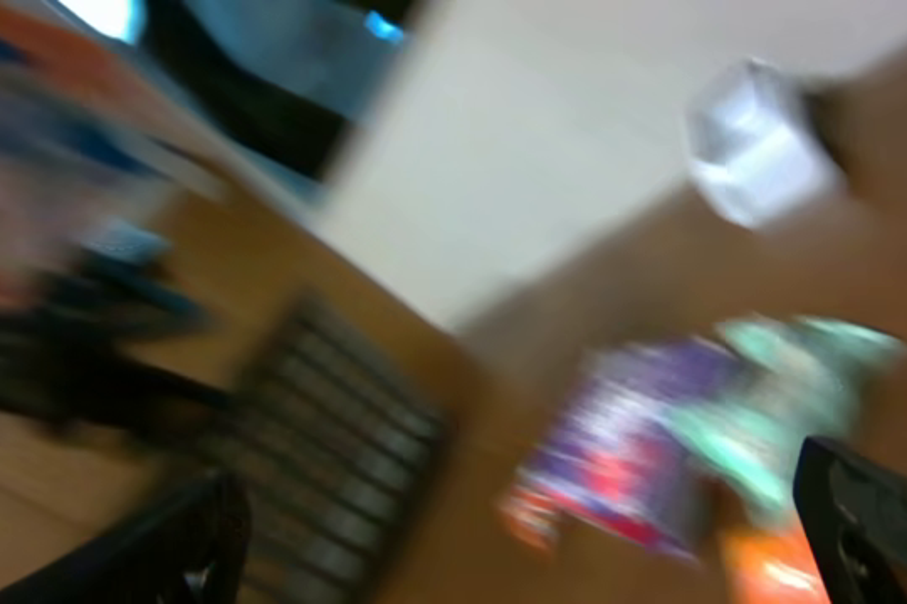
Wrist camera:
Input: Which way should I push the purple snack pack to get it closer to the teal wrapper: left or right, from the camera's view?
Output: Right
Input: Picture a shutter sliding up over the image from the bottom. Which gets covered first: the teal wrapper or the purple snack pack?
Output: The purple snack pack
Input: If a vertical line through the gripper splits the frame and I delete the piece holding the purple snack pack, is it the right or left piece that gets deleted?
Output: Right
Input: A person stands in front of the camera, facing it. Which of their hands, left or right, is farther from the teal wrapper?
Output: Right
